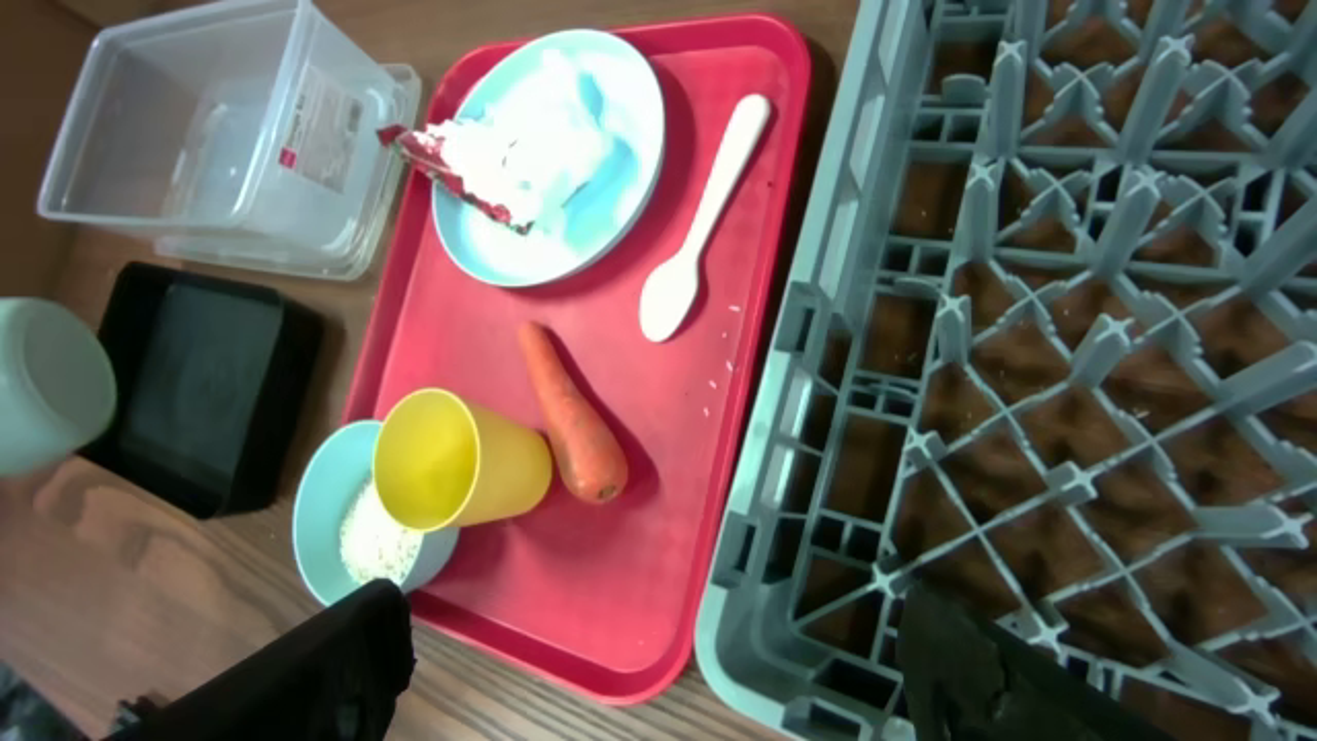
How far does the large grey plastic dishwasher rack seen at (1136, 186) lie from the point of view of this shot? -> The camera is 22.7 centimeters from the large grey plastic dishwasher rack seen at (1136, 186).
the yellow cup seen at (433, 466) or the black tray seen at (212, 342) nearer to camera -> I'd say the yellow cup.
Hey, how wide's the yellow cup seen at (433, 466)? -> My estimate is 9.2 centimeters.
